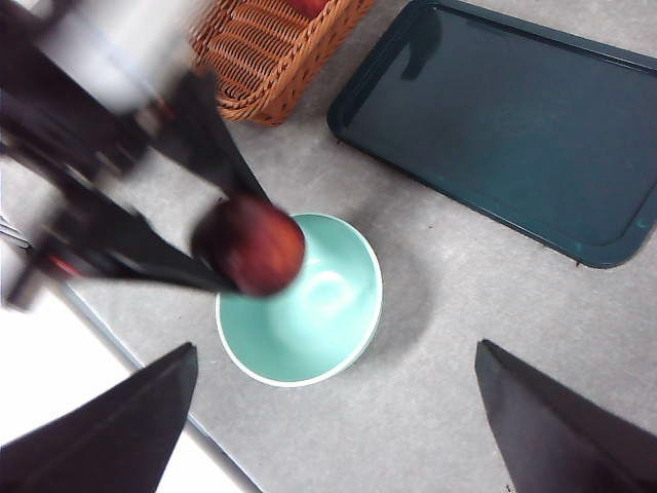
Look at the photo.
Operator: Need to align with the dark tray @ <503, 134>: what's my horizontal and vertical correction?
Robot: right 0.130 metres, up 0.022 metres
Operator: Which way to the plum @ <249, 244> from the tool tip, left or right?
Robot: left
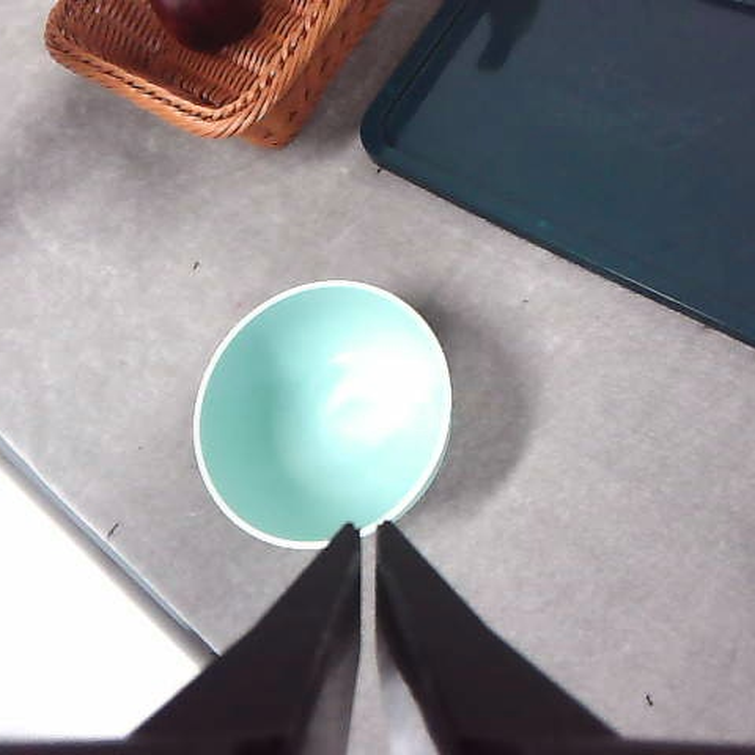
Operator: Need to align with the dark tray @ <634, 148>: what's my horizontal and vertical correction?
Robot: right 0.132 metres, up 0.049 metres
